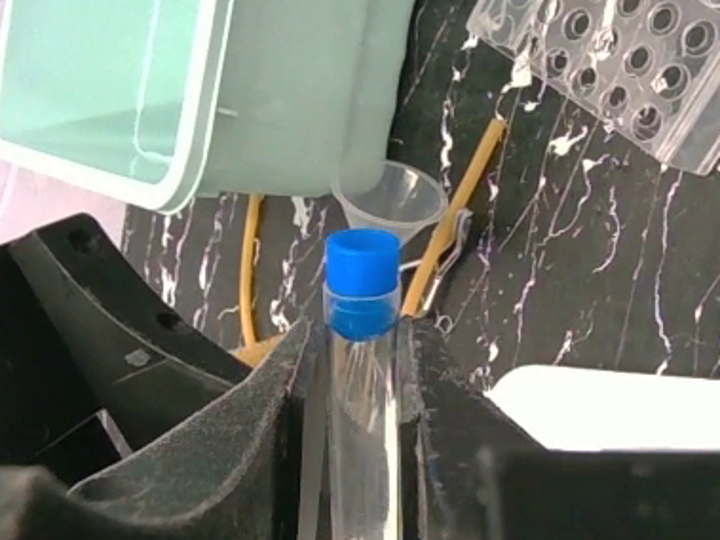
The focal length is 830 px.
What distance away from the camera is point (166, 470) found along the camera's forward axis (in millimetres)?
80

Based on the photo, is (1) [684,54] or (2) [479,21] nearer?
(1) [684,54]

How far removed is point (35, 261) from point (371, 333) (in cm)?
10.7

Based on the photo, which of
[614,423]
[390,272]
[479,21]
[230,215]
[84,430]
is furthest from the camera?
[230,215]

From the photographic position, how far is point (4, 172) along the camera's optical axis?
2.392 feet

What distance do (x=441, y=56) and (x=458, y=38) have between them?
15 mm

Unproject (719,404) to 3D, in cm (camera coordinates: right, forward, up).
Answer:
(14.1, 31.7, -5.2)

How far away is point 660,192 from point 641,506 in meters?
0.34

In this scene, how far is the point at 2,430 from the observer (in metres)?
0.19

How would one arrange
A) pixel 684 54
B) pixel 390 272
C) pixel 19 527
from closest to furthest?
pixel 19 527, pixel 390 272, pixel 684 54

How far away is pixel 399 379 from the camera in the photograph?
114mm

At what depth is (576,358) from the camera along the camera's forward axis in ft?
1.25

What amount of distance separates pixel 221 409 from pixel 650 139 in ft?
0.87

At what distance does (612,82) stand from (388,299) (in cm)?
26.4

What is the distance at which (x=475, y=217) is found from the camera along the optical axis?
0.43 meters

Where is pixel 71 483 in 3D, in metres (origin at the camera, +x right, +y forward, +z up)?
(-0.068, 0.200, -0.050)

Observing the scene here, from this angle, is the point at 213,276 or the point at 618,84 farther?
the point at 213,276

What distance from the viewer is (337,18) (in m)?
0.43

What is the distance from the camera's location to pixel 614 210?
370mm

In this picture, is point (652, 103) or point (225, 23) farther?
point (225, 23)

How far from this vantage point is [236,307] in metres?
0.60

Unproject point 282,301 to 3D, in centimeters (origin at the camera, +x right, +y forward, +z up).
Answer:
(-5.1, 55.9, -2.1)

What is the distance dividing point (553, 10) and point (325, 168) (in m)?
0.14
